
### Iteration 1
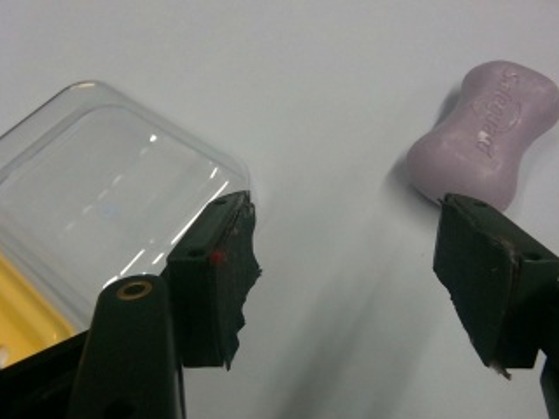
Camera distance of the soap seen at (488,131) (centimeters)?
16.3 cm.

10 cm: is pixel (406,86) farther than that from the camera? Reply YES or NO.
YES.


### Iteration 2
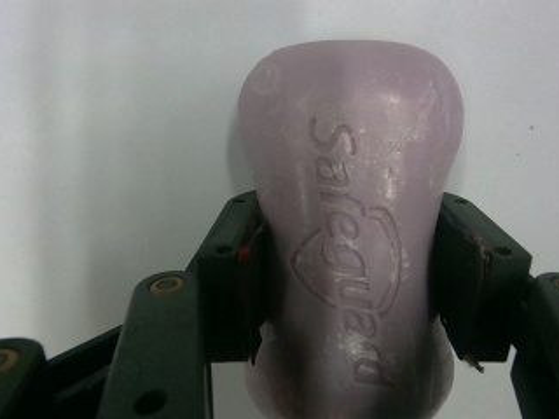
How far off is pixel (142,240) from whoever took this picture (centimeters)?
11.6 cm.

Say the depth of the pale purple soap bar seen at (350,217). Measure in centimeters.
6.6 cm.

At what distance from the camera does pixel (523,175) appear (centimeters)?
10.1 cm.

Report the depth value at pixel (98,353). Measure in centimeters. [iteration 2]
6.8 cm.

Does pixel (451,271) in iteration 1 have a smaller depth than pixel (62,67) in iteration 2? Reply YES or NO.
YES.

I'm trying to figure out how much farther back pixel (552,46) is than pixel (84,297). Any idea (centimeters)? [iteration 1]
4.2 cm.

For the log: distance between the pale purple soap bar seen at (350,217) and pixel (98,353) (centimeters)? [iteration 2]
5.0 cm.

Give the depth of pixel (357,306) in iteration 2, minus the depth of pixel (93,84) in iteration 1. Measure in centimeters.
-18.6 cm.

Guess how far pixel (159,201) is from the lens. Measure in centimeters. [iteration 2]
11.4 cm.

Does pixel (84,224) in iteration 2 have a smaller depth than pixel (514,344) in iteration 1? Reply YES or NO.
NO.

